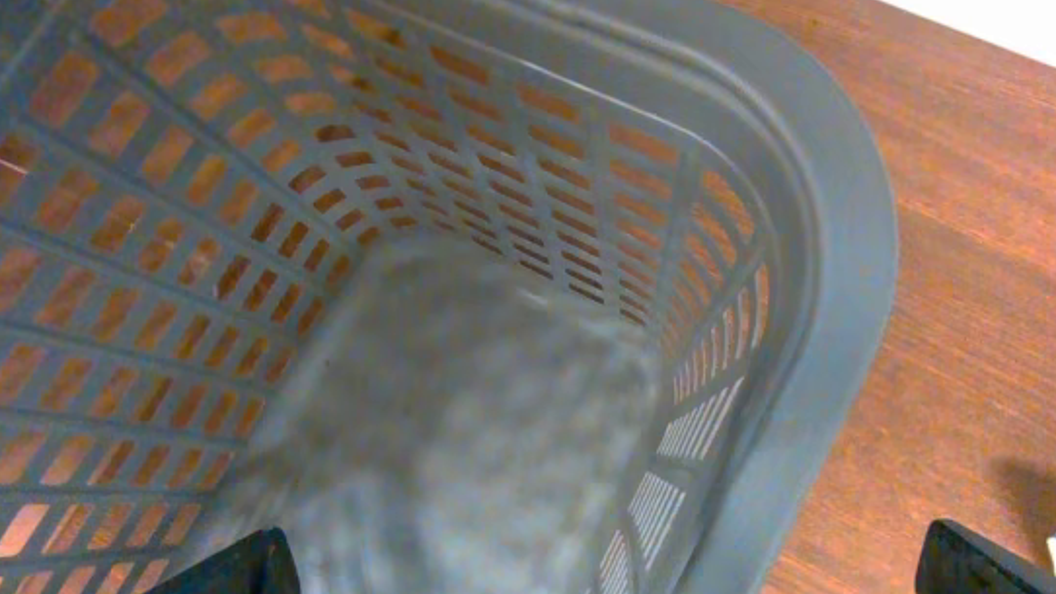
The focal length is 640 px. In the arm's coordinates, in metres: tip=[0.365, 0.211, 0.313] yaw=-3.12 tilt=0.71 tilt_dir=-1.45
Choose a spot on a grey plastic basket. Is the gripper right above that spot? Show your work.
Grey plastic basket: pixel (244, 129)
Where the gripper would land: (652, 512)
Gap right in the picture ~ -0.188 m
Gap up in the picture ~ 0.176 m
Picture right, in the arm's axes = (cos(yaw), sin(yaw)) = (cos(-3.12), sin(-3.12)) = (-1.000, -0.022)
Picture up, in the arm's axes = (-sin(yaw), cos(yaw)) = (0.022, -1.000)
Move = gap right * picture right + gap up * picture up = -0.188 * (-1.000, -0.022) + 0.176 * (0.022, -1.000) = (0.192, -0.172) m
Goal = tip + move = (0.365, 0.211) + (0.192, -0.172) = (0.557, 0.039) m
Length of the move = sqrt(0.192**2 + (-0.172)**2) = 0.258 m
Lined up (within 0.02 m)? 0.258 >= 0.02, so no
